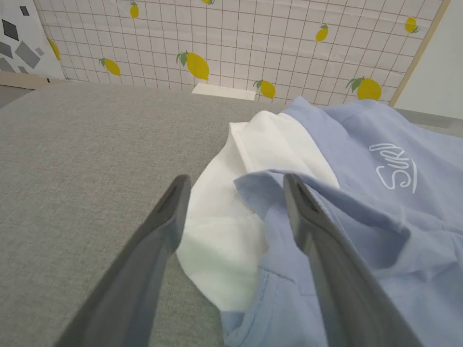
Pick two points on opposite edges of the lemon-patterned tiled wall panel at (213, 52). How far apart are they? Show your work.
Actual size ≈ 123.9 cm
Edges: (60, 52), (420, 52)
Size in the image = 420 - 60 = 360 px
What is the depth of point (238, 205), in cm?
18.1
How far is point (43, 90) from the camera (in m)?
0.370
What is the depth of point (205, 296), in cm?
14.7
